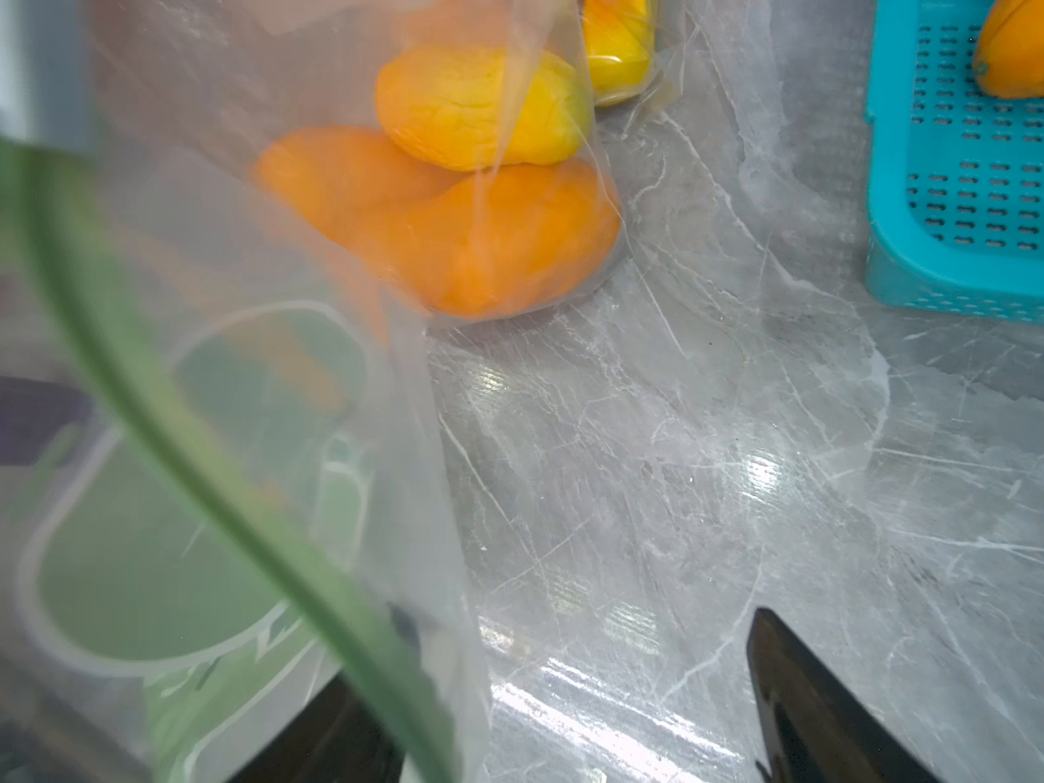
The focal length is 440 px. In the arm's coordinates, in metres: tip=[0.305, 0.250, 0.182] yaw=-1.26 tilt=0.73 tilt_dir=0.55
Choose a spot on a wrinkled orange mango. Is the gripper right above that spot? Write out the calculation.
Wrinkled orange mango: at (499, 246)
Going straight down, the gripper lands at: (645, 548)
Error right in the image ≈ -0.066 m
Error up in the image ≈ 0.144 m
Image right, in the arm's axes = (cos(yaw), sin(yaw)) = (cos(-1.26), sin(-1.26)) = (0.306, -0.952)
Image up, in the arm's axes = (-sin(yaw), cos(yaw)) = (0.952, 0.306)
Move = error right × image right + error up × image up = -0.066 × (0.306, -0.952) + 0.144 × (0.952, 0.306) = (0.117, 0.107) m
Goal = tip + move = (0.305, 0.250) + (0.117, 0.107) = (0.422, 0.357) m
Distance to move = √(0.117² + 0.107²) = 0.159 m
Lined up (within 0.02 m)? 0.159 ≥ 0.02, so no
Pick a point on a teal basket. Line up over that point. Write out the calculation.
Teal basket: at (1029, 224)
Going straight down, the gripper lands at: (645, 548)
Error right in the image ≈ 0.218 m
Error up in the image ≈ 0.167 m
Image right, in the arm's axes = (cos(yaw), sin(yaw)) = (cos(-1.26), sin(-1.26)) = (0.306, -0.952)
Image up, in the arm's axes = (-sin(yaw), cos(yaw)) = (0.952, 0.306)
Move = error right × image right + error up × image up = 0.218 × (0.306, -0.952) + 0.167 × (0.952, 0.306) = (0.226, -0.156) m
Goal = tip + move = (0.305, 0.250) + (0.226, -0.156) = (0.531, 0.094) m
Distance to move = √(0.226² + (-0.156)²) = 0.275 m
Lined up before the move (within 0.02 m)? 0.275 ≥ 0.02, so no
